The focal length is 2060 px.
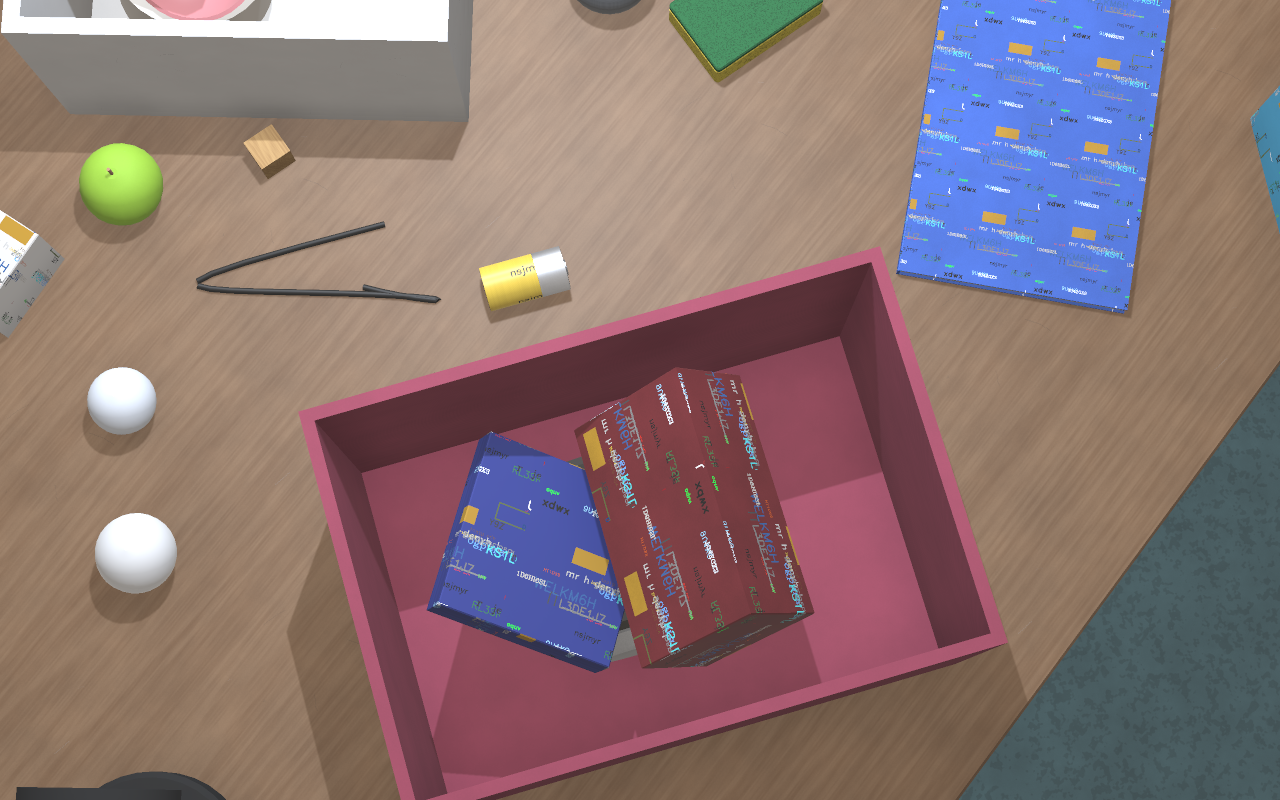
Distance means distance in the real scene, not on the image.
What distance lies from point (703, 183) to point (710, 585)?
0.38 m

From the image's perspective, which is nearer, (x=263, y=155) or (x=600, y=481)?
(x=600, y=481)

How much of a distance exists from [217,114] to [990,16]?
1.920ft

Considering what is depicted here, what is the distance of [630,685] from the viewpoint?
57.87 inches

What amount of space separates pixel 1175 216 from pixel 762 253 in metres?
0.31

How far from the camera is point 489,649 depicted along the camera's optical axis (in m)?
1.48

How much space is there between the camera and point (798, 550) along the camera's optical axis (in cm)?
148.8

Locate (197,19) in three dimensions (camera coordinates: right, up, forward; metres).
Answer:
(-0.312, 0.268, 1.455)

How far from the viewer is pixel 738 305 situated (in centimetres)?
131.6

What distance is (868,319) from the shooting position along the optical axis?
54.10 inches

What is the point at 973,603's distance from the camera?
1.29 metres

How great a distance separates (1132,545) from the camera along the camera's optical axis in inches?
58.69

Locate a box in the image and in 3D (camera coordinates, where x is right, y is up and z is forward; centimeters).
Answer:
(530, 557), at (-7.2, -10.3, 135.4)

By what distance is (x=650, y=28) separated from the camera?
156.5 centimetres

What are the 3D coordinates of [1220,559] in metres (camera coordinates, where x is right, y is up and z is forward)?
(0.682, -0.187, 2.425)

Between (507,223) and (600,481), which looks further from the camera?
(507,223)

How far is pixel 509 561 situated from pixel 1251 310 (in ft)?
1.94

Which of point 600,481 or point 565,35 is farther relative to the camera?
point 565,35
